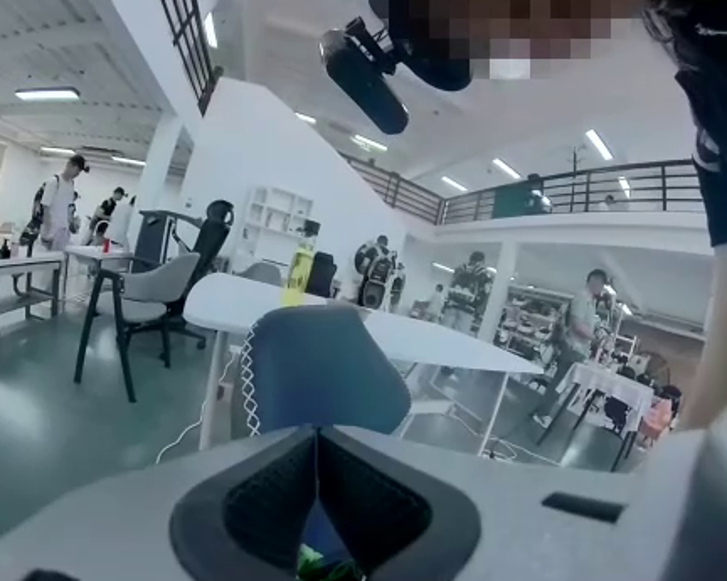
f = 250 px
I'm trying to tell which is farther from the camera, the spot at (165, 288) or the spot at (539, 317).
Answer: the spot at (539, 317)
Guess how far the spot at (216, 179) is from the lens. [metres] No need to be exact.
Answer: 3.1 m
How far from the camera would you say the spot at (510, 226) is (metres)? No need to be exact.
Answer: 4.4 m
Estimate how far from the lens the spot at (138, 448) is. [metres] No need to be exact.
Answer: 0.7 m
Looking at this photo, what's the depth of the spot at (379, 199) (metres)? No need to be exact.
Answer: 4.5 m
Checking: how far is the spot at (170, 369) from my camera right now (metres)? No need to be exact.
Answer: 1.3 m
